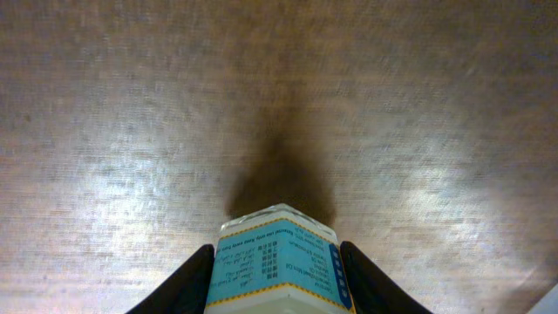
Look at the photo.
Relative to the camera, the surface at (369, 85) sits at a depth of 74 millimetres.
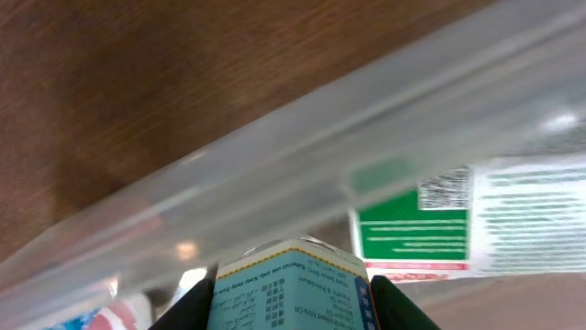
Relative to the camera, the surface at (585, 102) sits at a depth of 127 millimetres.
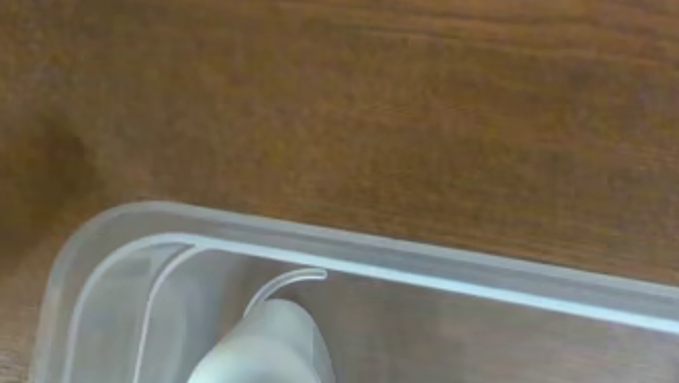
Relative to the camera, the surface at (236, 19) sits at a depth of 210 millimetres.
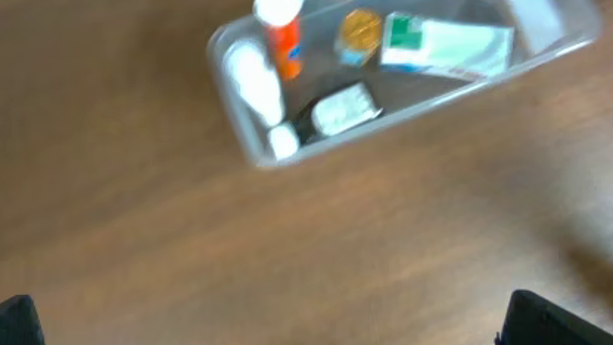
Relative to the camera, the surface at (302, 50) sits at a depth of 507 millimetres.
